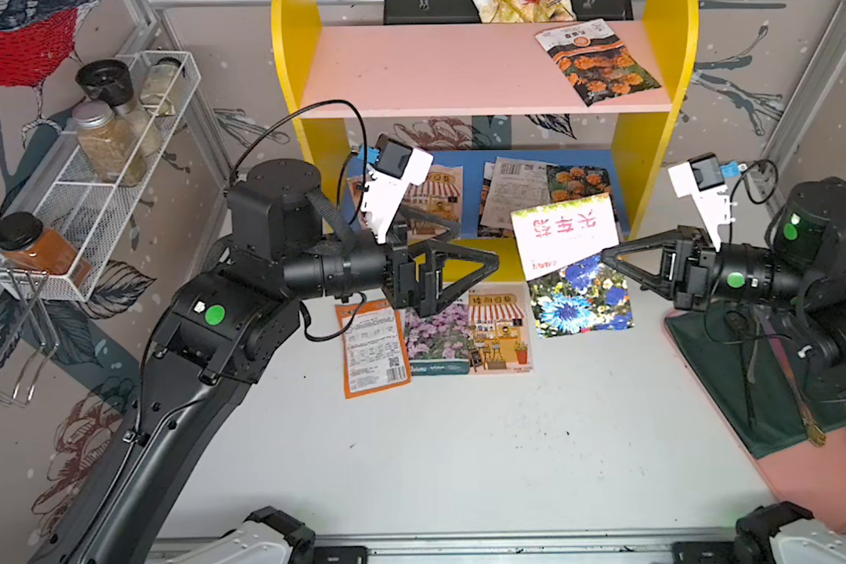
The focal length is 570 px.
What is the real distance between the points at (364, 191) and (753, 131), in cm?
103.4
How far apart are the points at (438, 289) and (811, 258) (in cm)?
32.9
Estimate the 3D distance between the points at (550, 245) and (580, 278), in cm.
4.8
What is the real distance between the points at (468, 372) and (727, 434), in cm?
40.9
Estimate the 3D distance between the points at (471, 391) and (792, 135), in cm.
85.8
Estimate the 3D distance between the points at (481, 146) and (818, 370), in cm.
86.2
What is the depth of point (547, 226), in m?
0.605
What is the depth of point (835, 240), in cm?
47.0
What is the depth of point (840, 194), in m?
0.501
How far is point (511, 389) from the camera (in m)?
0.917
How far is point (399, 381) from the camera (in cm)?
93.0
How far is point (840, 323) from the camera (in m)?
0.480
